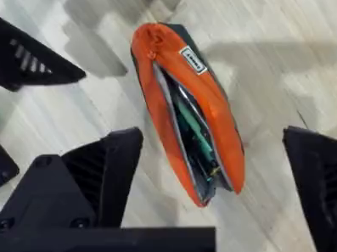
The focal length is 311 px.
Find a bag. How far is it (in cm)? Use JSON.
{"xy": [220, 132], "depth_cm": 34.0}
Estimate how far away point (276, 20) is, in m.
0.400
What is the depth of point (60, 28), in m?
0.412
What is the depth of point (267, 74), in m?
0.413
